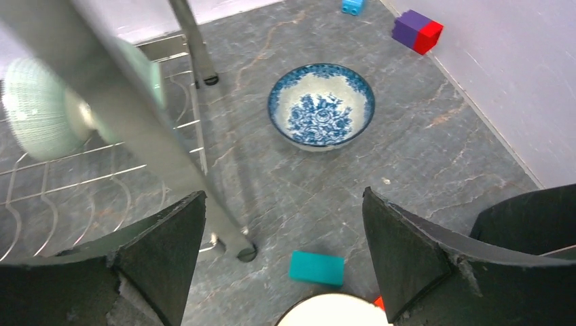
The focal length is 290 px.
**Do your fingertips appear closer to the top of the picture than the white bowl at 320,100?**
No.

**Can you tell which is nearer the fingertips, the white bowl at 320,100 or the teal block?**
The teal block is nearest.

